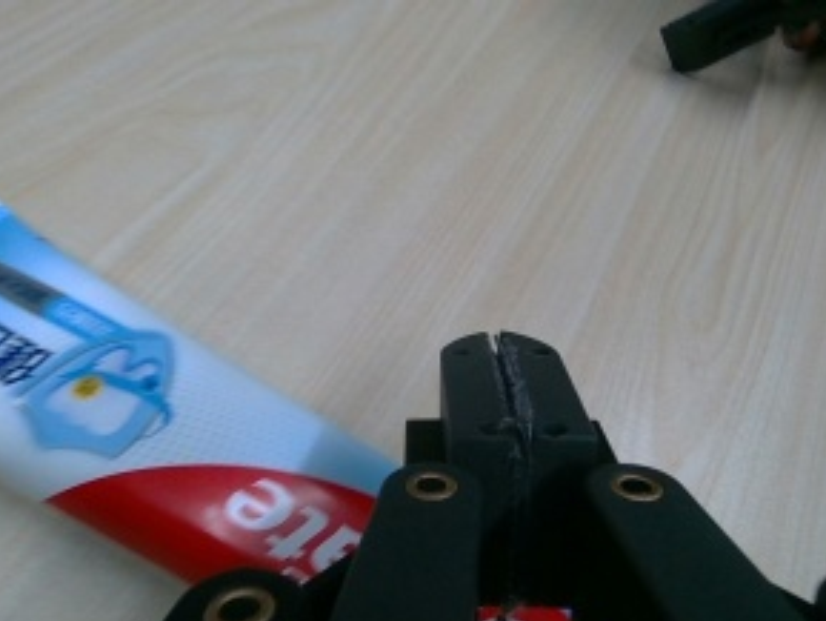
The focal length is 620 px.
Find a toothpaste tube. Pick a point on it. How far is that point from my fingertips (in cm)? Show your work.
Where the fingertips would meet: at (496, 379), depth ≈ 11.2 cm
Toothpaste tube: at (4, 359), depth ≈ 12.5 cm
Forward = object depth − fingertip depth = 12.5 − 11.2 = 1.3 cm
Right of the fingertips ≈ -9.9 cm
Down from the fingertips ≈ -0.3 cm
Total distance = √(forward² + right² + down²) = √(1.3² + (-9.9)² + (-0.3)²) = 10.0 cm
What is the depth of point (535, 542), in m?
0.080
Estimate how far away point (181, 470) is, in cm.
11.5
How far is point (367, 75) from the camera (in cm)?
22.4
